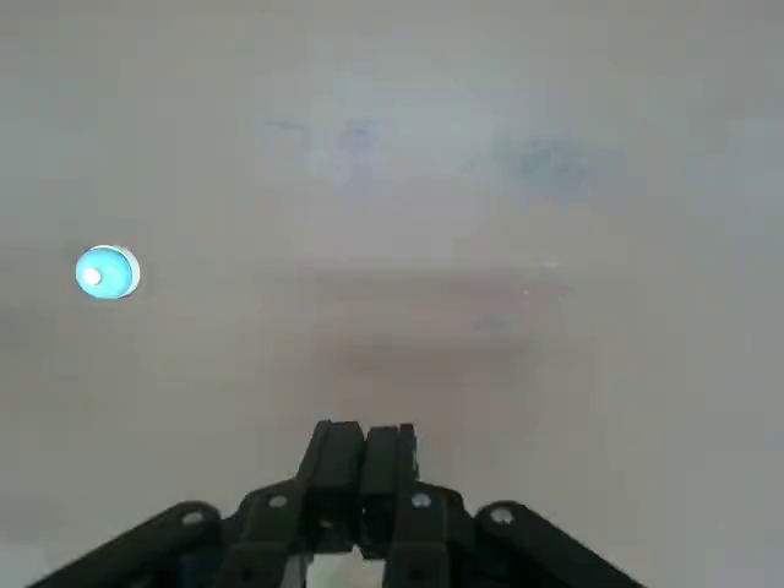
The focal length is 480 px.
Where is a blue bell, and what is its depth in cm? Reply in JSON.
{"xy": [107, 268], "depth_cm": 53.0}
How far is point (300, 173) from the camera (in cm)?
53.3
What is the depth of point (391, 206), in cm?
54.0
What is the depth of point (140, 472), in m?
0.624
